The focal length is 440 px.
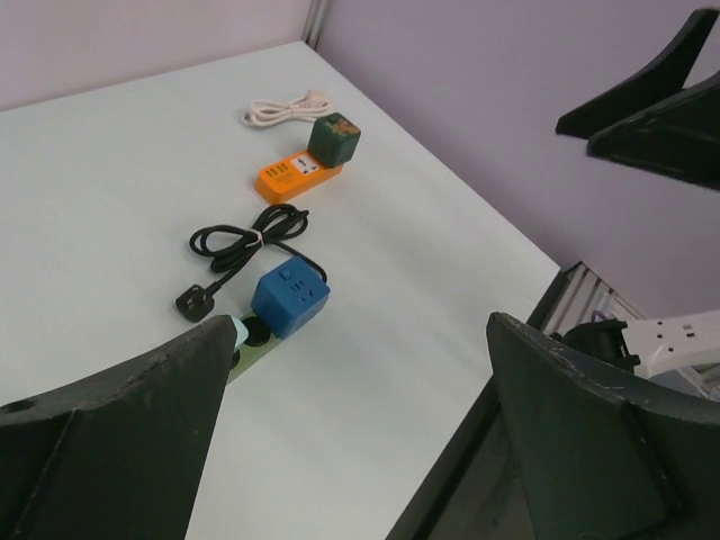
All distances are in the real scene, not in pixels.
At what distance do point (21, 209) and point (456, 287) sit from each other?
1.895 feet

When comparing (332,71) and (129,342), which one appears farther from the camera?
(332,71)

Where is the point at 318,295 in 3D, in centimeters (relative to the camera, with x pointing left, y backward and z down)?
(4.9, -48.4, 2.4)

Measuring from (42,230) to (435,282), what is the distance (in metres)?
0.515

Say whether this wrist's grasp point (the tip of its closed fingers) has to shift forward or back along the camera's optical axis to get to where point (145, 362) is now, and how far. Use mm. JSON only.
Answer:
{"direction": "back", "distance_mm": 50}

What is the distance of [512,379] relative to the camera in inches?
4.95

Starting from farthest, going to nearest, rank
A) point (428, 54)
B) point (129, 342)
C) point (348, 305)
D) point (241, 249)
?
point (428, 54) → point (348, 305) → point (241, 249) → point (129, 342)

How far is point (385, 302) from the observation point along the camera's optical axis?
623 mm

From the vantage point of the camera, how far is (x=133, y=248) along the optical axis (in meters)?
0.523

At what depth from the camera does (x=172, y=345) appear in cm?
11.1

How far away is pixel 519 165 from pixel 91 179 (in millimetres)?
693

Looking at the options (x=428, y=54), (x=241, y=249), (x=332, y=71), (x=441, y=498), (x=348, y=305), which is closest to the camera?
(x=441, y=498)

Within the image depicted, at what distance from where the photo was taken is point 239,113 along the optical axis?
0.720 metres

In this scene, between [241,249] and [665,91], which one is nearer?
[665,91]

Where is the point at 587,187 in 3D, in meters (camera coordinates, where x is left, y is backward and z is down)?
(-0.394, -0.768, -0.151)

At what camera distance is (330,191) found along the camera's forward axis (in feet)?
2.300

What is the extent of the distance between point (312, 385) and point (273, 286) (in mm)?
132

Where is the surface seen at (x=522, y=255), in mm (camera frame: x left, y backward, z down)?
(-288, -798, -32)

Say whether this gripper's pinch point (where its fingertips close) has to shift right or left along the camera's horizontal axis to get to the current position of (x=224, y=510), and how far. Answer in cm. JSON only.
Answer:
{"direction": "left", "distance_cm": 13.1}

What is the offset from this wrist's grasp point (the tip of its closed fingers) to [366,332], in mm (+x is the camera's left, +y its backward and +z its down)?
(-5, -435, 60)

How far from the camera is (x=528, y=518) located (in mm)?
521

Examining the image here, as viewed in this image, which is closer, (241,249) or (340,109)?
(241,249)

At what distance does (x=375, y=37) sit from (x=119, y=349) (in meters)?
0.727

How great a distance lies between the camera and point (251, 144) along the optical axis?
0.691 m

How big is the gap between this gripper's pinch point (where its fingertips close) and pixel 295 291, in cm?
33.2

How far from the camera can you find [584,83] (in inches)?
27.12

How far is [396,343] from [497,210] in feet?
1.416
